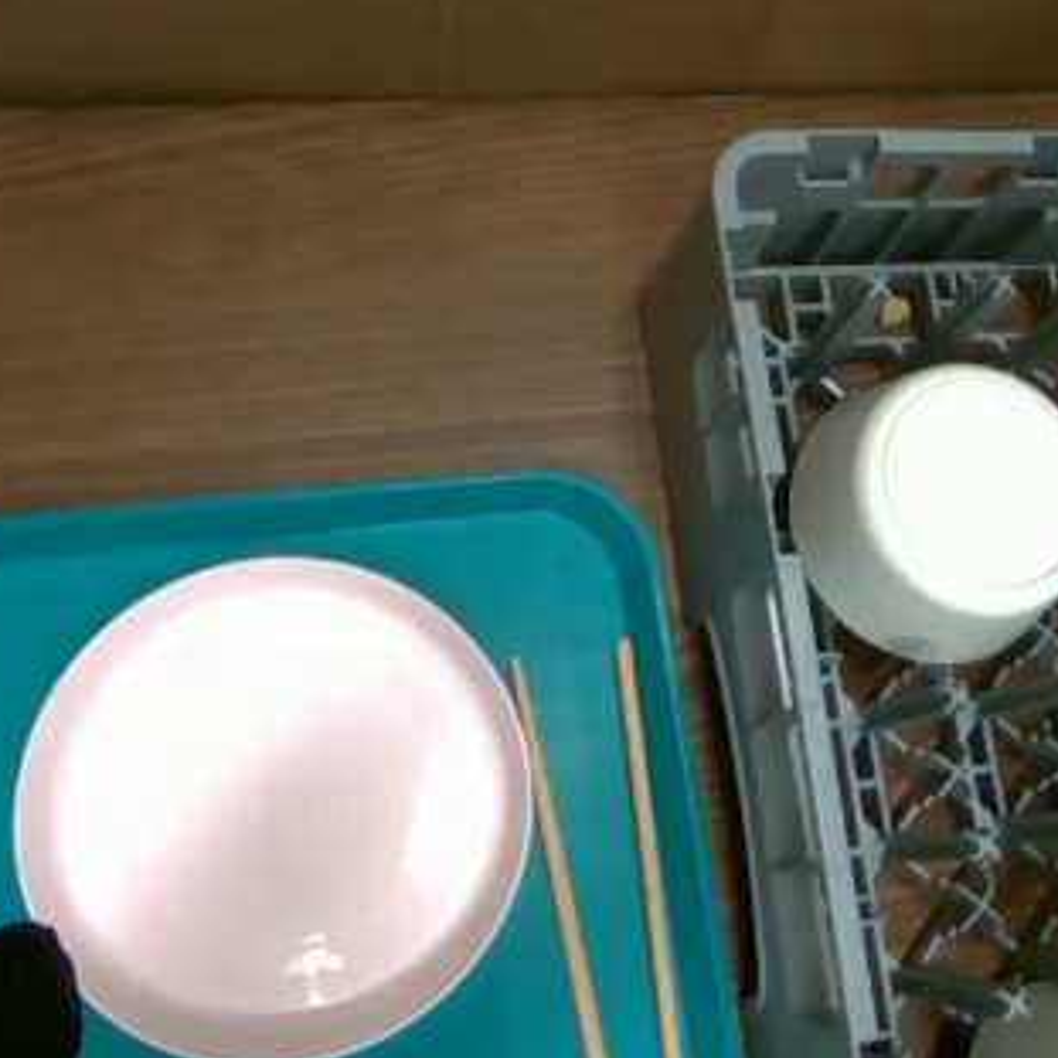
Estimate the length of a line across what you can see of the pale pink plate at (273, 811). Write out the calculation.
Actual span ≈ 18.7 cm
Edges: (143, 604), (411, 1022)
Apparent span = √((411 - 143)² + (1022 - 604)²) = 497 px
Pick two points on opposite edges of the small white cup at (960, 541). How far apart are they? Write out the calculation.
Actual span ≈ 10.6 cm
Edges: (882, 384), (1010, 640)
Apparent span = √((1010 - 882)² + (640 - 384)²) = 286 px
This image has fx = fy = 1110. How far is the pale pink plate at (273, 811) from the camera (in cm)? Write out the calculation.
Distance from the camera = focal length × actual span / apparent span = 1110 × 18.7 / 497 = 41.8 cm
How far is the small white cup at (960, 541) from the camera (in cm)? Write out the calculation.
Distance from the camera = focal length × actual span / apparent span = 1110 × 10.6 / 286 = 41.1 cm
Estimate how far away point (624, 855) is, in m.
0.446
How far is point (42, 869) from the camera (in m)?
0.399
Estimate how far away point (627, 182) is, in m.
0.519
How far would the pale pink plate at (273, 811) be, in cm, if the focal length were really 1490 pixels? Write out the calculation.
Distance from the camera = focal length × actual span / apparent span = 1490 × 18.7 / 497 = 56.1 cm
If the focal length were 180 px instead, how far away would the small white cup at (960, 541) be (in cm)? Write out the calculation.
Distance from the camera = focal length × actual span / apparent span = 180 × 10.6 / 286 = 6.7 cm
